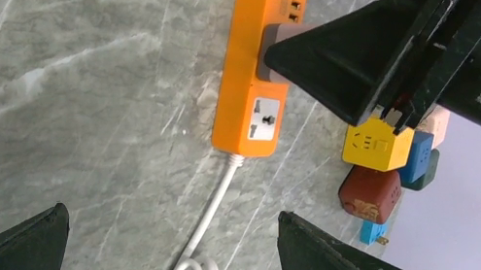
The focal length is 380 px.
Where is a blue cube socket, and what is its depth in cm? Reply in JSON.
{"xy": [418, 162], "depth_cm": 51.4}
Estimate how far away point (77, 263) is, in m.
0.262
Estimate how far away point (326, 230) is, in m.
0.520
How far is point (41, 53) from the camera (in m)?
0.208
